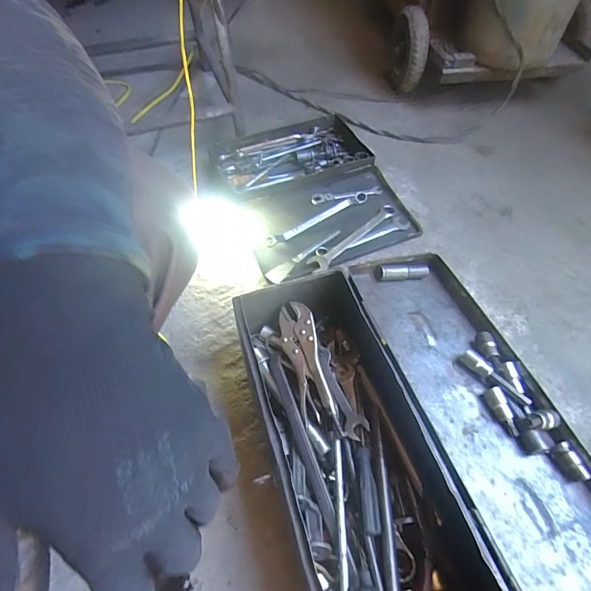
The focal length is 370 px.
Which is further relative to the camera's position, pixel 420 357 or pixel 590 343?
pixel 590 343

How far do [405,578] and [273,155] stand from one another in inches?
31.02

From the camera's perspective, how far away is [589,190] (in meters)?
0.796

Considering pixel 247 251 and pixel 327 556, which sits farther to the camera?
pixel 247 251

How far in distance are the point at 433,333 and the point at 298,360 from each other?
0.606 feet

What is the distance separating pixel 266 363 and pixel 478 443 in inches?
10.86

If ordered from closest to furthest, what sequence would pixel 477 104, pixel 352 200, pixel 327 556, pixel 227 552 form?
pixel 327 556
pixel 227 552
pixel 352 200
pixel 477 104

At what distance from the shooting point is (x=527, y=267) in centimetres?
69.3

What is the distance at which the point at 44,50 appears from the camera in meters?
0.212

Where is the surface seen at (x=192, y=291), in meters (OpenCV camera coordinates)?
(-0.190, -0.008, 0.687)

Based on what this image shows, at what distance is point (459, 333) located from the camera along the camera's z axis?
19.87 inches

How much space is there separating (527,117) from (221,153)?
0.723 metres

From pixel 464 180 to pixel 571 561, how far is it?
0.697 metres

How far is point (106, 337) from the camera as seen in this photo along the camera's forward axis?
0.165 meters

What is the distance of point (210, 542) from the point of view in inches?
18.10

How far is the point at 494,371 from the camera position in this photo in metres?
0.449

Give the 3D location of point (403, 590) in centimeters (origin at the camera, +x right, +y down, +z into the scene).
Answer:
(11.2, 30.7, 38.7)

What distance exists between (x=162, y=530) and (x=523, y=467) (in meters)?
0.397

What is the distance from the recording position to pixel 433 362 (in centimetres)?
47.1

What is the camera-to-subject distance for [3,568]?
6.08 inches

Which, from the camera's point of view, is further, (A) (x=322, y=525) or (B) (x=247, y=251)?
(B) (x=247, y=251)

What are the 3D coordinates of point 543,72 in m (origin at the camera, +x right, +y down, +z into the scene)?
(0.575, -0.518, 0.864)

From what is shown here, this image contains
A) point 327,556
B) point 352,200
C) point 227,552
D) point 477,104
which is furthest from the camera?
point 477,104
